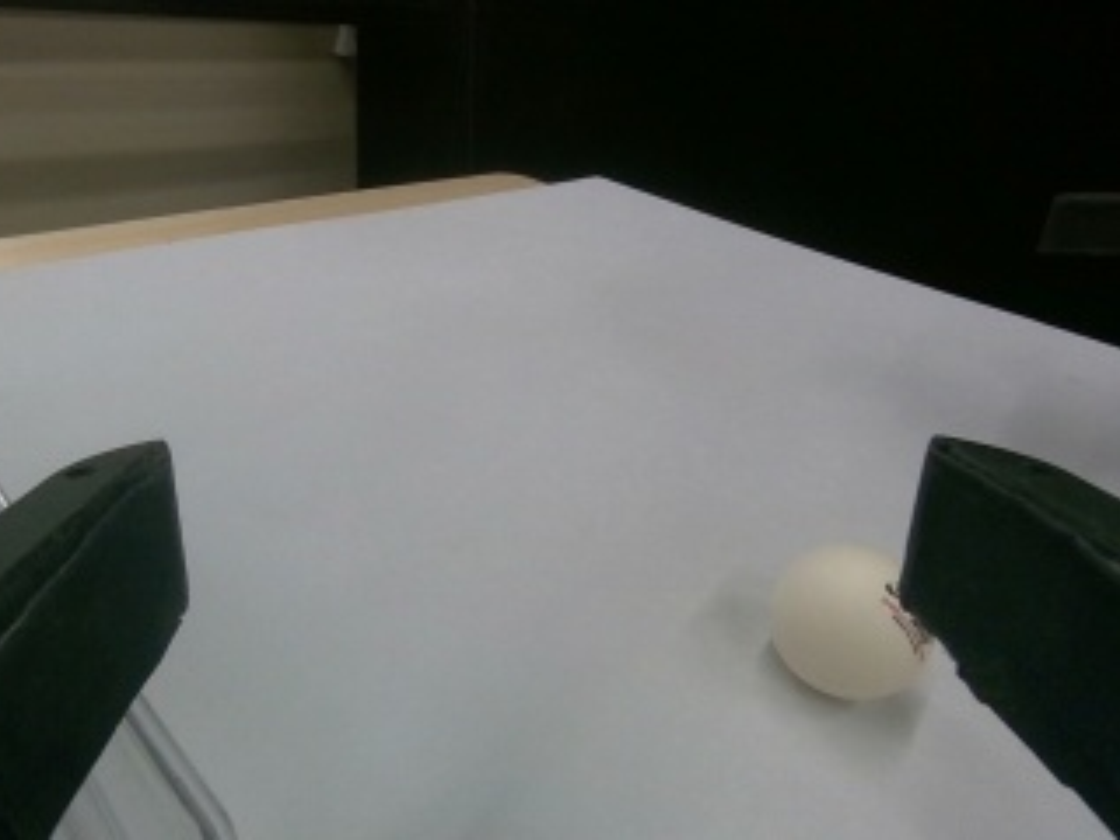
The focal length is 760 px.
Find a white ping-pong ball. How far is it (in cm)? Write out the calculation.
Location: (848, 638)
Edge pixels: (852, 547), (852, 698)
Apparent span = 698 - 547 = 151 px
Physical span ~ 3.8 cm
Distance from the camera = focal length * physical span / apparent span = 760 * 3.8 / 151 = 19.1 cm
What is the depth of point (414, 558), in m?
0.233
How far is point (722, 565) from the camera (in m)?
0.248
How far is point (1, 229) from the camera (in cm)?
138.3
